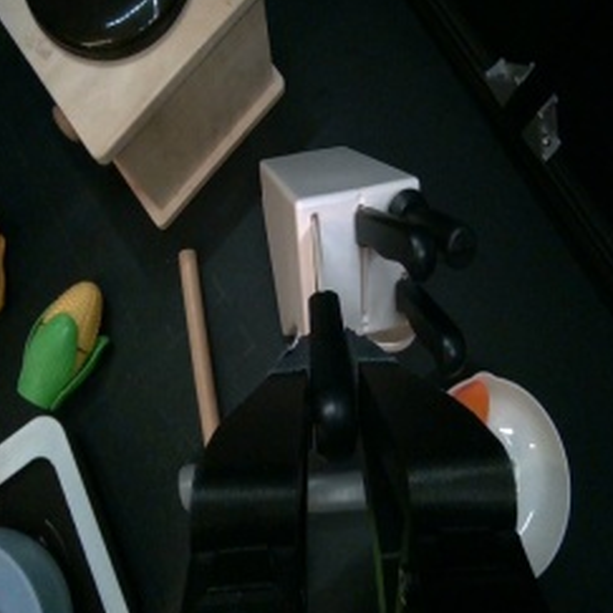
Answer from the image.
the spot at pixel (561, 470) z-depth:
294 mm
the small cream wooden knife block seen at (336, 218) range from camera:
205 mm
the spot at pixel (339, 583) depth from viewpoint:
309 mm
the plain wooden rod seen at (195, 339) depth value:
319 mm
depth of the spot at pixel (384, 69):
364 mm
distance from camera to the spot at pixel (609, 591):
303 mm
